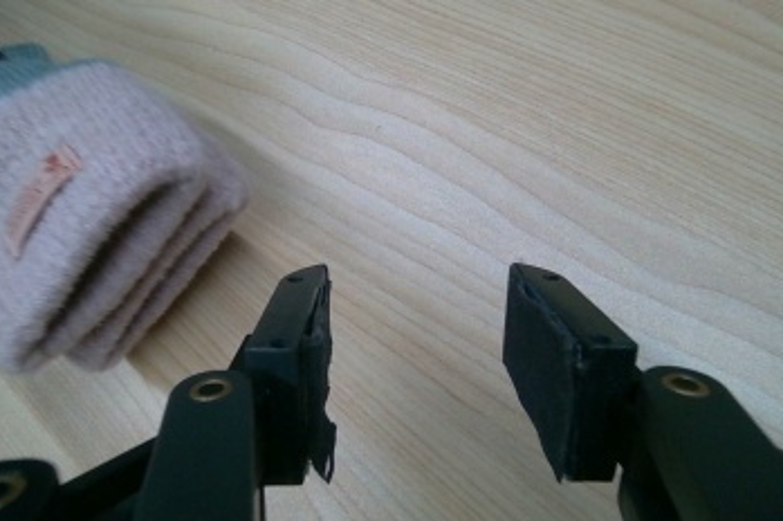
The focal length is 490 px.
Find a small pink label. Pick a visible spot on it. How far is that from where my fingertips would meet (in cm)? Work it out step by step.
Where the fingertips would meet: pixel (417, 297), depth ≈ 11.2 cm
Small pink label: pixel (59, 162), depth ≈ 12.3 cm
Forward = object depth - fingertip depth = 12.3 - 11.2 = 1.1 cm
Right of the fingertips ≈ -9.0 cm
Down from the fingertips ≈ -3.3 cm
Total distance = √(forward² + right² + down²) = √(1.1² + (-9.0)² + (-3.3)²) = 9.6 cm
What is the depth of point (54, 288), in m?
0.123
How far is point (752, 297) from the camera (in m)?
0.145
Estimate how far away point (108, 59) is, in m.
0.226
